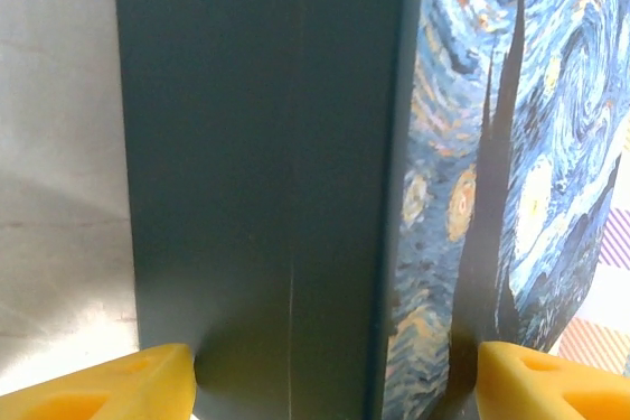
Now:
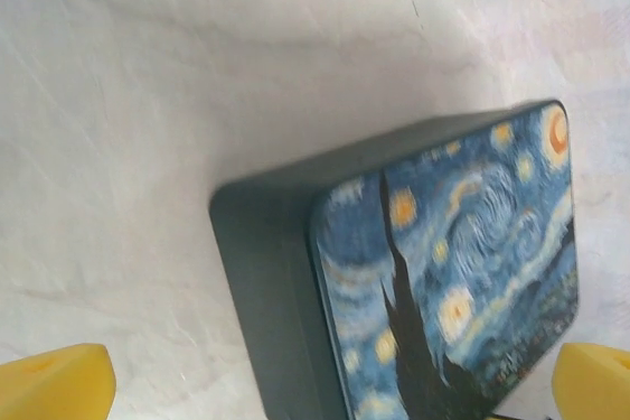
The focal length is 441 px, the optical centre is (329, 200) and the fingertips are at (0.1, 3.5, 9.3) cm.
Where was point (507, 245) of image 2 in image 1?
[588, 139]
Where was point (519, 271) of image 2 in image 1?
[583, 190]
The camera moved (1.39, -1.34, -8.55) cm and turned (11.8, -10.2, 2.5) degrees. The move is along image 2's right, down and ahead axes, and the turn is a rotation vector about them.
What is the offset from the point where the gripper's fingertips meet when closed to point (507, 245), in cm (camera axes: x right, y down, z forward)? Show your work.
Match in image 1: (588, 139)
Lens distortion: small
Without the rotation = (588, 139) rotated by (-11.8, 10.2, -2.5) degrees = (702, 214)
Parallax in x = 702 - 507 = 195 px
Pixels from centre = 702 - 329 = 373 px
Depth = (focal length × move right - pixels from centre × move ahead) / parallax = (441 × 1.39 - 373 × (-8.55)) / 195 = (612.99 - (-3189.15)) / 195 = 3802.14 / 195 = 19.5 cm
Right of the camera = (x - centre x) × depth / focal length = (507 - 329) × 19.5 / 441 = 7.9 cm
Down from the camera = (y - centre y) × depth / focal length = (245 - 200) × 19.5 / 441 = 2.0 cm
Offset = (right, down, depth) - fingertips = (7.9, 2.0, 19.5) - (0.1, 3.5, 9.3) = (7.8, -1.5, 10.2) cm
If I closed now, would that point be between the fingertips? no
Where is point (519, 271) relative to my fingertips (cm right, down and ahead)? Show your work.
Match in image 1: (583, 190)
Lens distortion: small
Without the rotation = (583, 190) rotated by (-11.8, 10.2, -2.5) degrees = (708, 272)
Parallax in x = 708 - 519 = 189 px
Pixels from centre = 708 - 329 = 379 px
Depth = (focal length × move right - pixels from centre × move ahead) / parallax = (441 × 1.39 - 379 × (-8.55)) / 189 = (612.99 - (-3240.45)) / 189 = 3853.44 / 189 = 20.4 cm
Right of the camera = (x - centre x) × depth / focal length = (519 - 329) × 20.4 / 441 = 8.8 cm
Down from the camera = (y - centre y) × depth / focal length = (271 - 200) × 20.4 / 441 = 3.3 cm
Offset = (right, down, depth) - fingertips = (8.8, 3.3, 20.4) - (0.1, 3.5, 9.3) = (8.7, -0.2, 11.1) cm
If I closed now, would that point be between the fingertips? no
